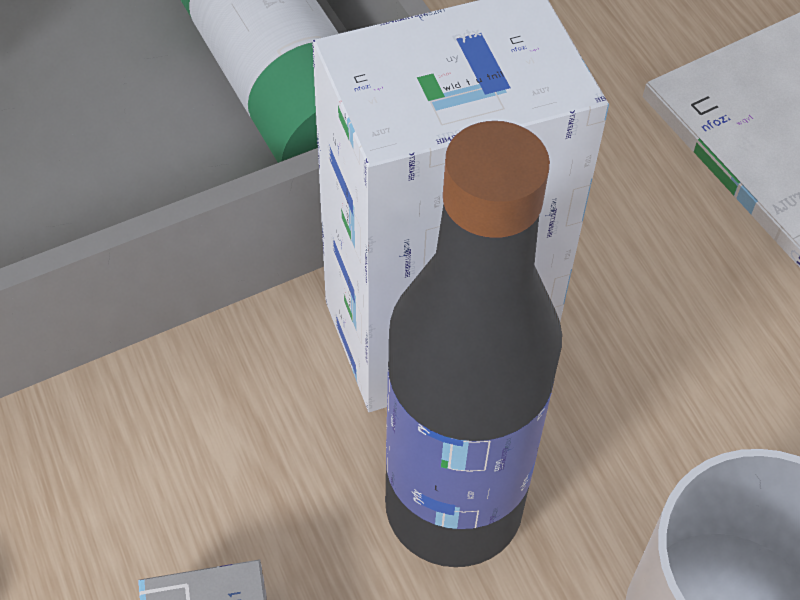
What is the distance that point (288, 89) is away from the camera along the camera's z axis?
24.34 inches

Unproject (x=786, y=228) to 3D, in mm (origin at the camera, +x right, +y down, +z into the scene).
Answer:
(189, -35, 638)

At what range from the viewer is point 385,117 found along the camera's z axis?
45.6 cm

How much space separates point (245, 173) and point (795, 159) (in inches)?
10.98

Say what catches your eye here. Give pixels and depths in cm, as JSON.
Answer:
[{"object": "box", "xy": [406, 133], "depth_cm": 45.2}]

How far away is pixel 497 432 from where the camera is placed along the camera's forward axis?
451 mm

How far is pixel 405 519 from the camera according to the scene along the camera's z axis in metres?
0.532

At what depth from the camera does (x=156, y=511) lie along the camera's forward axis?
56.1cm

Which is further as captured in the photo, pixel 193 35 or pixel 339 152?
pixel 193 35

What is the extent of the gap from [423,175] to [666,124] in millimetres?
270

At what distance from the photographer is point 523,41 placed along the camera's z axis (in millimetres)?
477

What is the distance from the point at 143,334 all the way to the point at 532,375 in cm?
23.7

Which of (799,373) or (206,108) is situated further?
(206,108)

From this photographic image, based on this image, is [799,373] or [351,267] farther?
[799,373]

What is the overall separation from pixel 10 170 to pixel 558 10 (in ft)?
1.020

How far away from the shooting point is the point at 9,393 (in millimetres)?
591

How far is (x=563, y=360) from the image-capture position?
0.607m

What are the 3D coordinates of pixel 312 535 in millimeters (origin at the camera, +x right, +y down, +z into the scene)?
(-37, 100, 556)
